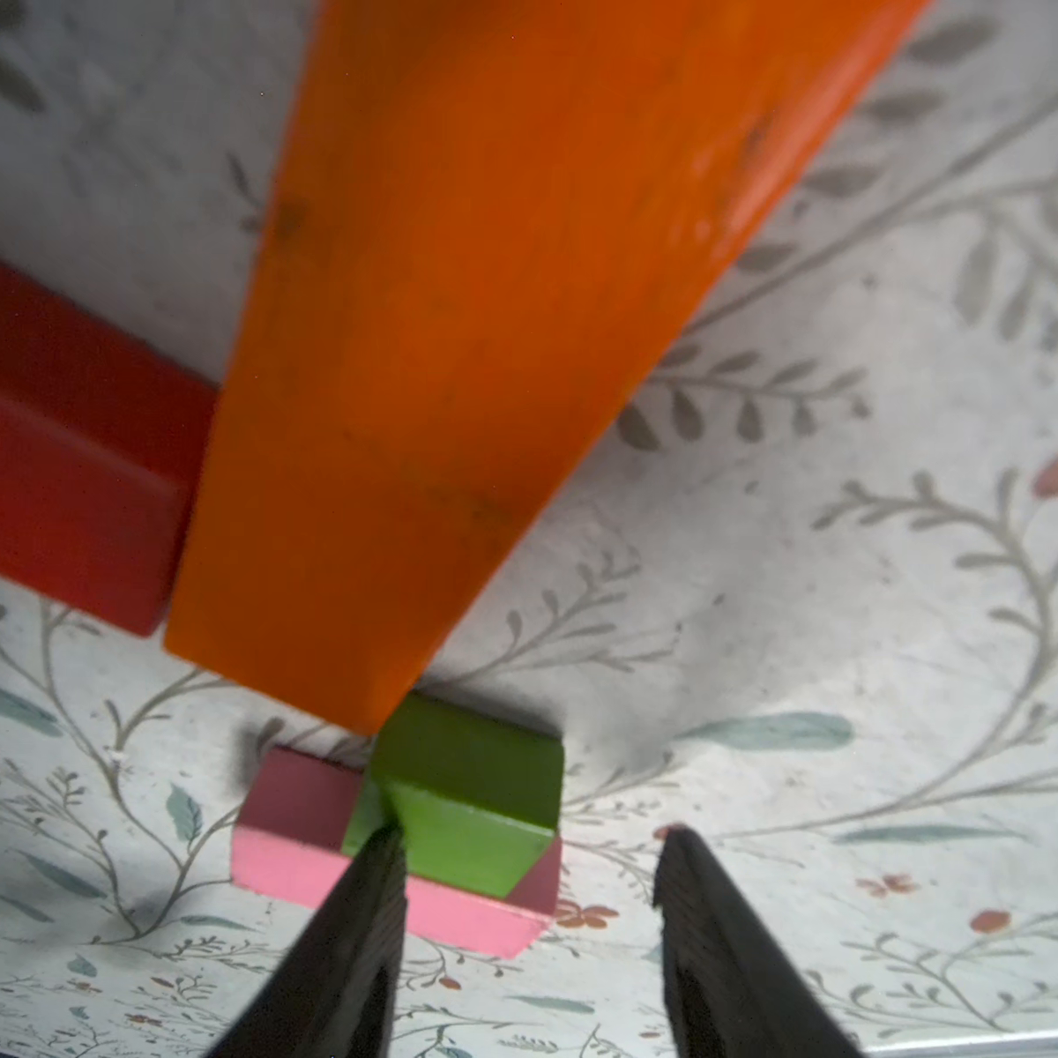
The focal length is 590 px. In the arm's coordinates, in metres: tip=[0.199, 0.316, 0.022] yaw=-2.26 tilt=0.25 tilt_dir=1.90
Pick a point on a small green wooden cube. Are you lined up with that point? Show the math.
Small green wooden cube: pixel (465, 777)
Going straight down, the gripper lands at: (547, 856)
Offset right in the image ≈ -0.014 m
Offset up in the image ≈ 0.013 m
Image right, in the arm's axes = (cos(yaw), sin(yaw)) = (cos(-2.26), sin(-2.26)) = (-0.636, -0.772)
Image up, in the arm's axes = (-sin(yaw), cos(yaw)) = (0.772, -0.636)
Move = offset right * image right + offset up * image up = -0.014 * (-0.636, -0.772) + 0.013 * (0.772, -0.636) = (0.019, 0.003) m
Target = tip + move = (0.199, 0.316) + (0.019, 0.003) = (0.218, 0.319) m
Length of the move = sqrt(0.019^2 + 0.003^2) = 0.019 m
Lined up (within 0.02 m)? 0.019 < 0.02, so yes
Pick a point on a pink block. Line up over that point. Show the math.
Pink block: pixel (289, 831)
Going straight down, the gripper lands at: (547, 856)
Offset right in the image ≈ -0.047 m
Offset up in the image ≈ -0.008 m (as if seen from straight overhead; perspective puts the point's pixel above the landing spot)
Image right, in the arm's axes = (cos(yaw), sin(yaw)) = (cos(-2.26), sin(-2.26)) = (-0.636, -0.772)
Image up, in the arm's axes = (-sin(yaw), cos(yaw)) = (0.772, -0.636)
Move = offset right * image right + offset up * image up = -0.047 * (-0.636, -0.772) + (-0.008) * (0.772, -0.636) = (0.024, 0.041) m
Target = tip + move = (0.199, 0.316) + (0.024, 0.041) = (0.223, 0.357) m
Length of the move = sqrt(0.024^2 + 0.041^2) = 0.048 m
Lined up to begin with (within 0.02 m)? 0.048 >= 0.02, so no
